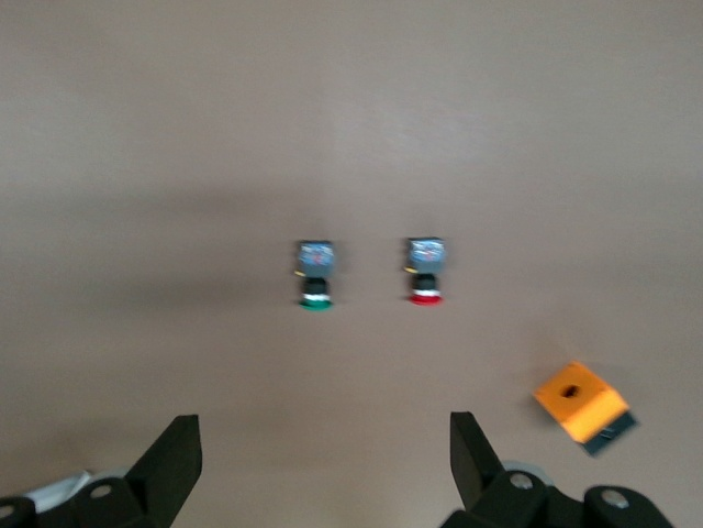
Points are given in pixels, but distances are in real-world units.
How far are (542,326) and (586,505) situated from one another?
48.2cm

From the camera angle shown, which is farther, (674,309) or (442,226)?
(674,309)

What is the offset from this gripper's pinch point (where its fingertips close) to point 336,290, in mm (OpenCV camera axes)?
(-10, -30, 344)

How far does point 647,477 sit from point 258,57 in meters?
0.77

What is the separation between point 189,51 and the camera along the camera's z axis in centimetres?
43.5

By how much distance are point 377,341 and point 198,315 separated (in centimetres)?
21.7

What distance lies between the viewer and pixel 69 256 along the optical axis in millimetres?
470

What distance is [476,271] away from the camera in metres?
0.52

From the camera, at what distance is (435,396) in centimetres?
55.3

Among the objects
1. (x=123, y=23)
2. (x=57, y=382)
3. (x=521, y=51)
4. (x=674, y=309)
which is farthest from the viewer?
(x=674, y=309)

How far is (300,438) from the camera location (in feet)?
1.80

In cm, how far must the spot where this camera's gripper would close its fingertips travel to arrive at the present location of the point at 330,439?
42.4

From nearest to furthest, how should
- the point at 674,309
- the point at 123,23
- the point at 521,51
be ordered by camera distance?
1. the point at 123,23
2. the point at 521,51
3. the point at 674,309

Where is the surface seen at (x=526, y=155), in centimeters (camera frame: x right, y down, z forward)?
(20.0, -12.8, 49.1)

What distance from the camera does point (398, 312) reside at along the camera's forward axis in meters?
0.52

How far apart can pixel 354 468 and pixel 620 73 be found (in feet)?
1.91

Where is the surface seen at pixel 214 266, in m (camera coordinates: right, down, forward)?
(-0.160, 0.001, 0.488)

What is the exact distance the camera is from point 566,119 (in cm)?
48.5

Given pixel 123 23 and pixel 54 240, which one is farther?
pixel 54 240

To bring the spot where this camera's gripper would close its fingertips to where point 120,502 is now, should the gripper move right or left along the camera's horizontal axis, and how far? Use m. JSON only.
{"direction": "left", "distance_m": 0.044}

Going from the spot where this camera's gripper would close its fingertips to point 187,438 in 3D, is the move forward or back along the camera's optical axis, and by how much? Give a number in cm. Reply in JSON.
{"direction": "back", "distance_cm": 2.6}

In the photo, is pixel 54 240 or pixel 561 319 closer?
pixel 54 240

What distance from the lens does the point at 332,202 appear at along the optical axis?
48.3 cm

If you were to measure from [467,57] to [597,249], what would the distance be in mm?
280

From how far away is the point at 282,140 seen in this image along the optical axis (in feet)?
1.52

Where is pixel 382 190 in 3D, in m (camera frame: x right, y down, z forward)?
(0.033, -0.085, 0.486)

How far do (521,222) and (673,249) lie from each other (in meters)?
0.21
